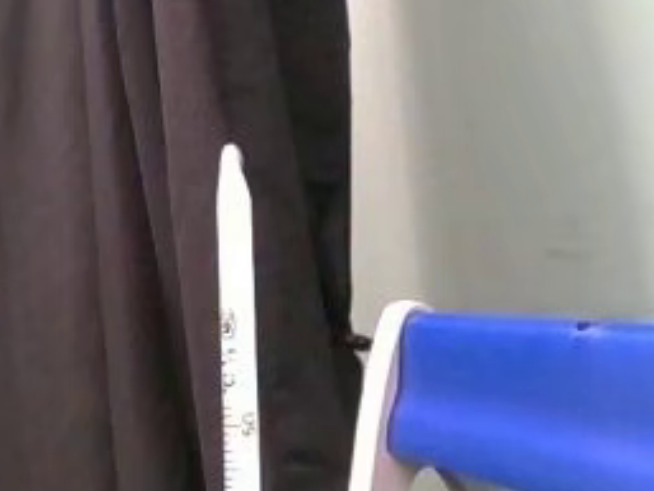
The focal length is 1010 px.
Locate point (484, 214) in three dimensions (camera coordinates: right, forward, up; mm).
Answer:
(169, 1137, 35)

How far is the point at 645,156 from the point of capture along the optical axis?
0.91 m

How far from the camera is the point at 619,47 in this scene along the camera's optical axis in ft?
3.00

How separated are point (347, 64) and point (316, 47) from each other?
0.154ft

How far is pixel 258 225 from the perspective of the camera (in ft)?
2.96

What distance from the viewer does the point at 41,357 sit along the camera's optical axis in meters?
1.11

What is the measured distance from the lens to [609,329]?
0.39 m

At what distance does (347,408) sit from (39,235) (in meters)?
0.41

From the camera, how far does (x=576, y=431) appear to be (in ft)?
1.28

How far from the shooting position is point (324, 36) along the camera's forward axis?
1.19m

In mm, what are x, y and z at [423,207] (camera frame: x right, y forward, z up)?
(114, 1256, 48)

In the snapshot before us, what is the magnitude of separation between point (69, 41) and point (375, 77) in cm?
41.3

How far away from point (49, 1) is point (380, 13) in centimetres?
41.9

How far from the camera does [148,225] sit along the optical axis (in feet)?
3.26

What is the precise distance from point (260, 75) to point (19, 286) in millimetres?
409

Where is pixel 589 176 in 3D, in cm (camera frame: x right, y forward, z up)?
(23.9, 97.2, 6.5)

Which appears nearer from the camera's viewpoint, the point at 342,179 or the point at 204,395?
the point at 204,395

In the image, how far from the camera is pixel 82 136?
42.77 inches

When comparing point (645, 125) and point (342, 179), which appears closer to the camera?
point (645, 125)

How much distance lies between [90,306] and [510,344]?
729 mm
